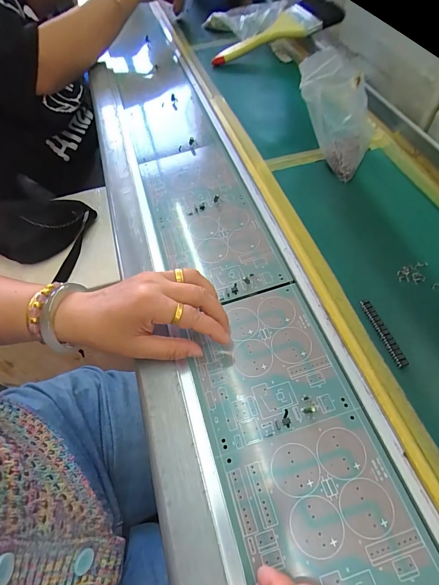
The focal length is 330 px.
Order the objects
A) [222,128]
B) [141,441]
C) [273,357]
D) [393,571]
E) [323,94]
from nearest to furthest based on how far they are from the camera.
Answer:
1. [393,571]
2. [273,357]
3. [323,94]
4. [141,441]
5. [222,128]

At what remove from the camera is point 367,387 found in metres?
0.269

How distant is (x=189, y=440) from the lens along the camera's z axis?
0.258m

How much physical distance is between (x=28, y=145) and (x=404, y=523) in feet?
3.217

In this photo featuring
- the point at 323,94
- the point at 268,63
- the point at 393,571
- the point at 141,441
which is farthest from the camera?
the point at 268,63

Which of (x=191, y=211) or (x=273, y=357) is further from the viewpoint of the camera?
(x=191, y=211)

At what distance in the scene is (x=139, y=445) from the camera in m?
0.409

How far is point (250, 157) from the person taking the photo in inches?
16.94

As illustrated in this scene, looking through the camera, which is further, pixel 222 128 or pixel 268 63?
pixel 268 63

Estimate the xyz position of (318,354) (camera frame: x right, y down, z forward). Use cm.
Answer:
(8.8, 5.5, 29.5)

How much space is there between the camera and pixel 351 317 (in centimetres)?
29.5

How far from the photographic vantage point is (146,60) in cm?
84.5

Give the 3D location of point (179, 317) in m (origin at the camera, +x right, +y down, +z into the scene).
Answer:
(-0.031, 0.020, 0.265)

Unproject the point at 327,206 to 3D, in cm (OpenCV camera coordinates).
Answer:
(12.5, -9.9, 38.5)

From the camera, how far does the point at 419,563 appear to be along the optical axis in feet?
0.704

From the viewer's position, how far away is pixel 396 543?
0.221 metres

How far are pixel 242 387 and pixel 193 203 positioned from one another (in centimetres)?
23.7

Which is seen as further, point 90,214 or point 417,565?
point 90,214

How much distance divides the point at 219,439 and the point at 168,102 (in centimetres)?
54.4

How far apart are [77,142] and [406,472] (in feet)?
3.078

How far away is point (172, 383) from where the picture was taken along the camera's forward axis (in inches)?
11.19

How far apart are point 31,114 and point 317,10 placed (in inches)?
26.11

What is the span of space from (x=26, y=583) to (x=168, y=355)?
6.93 inches
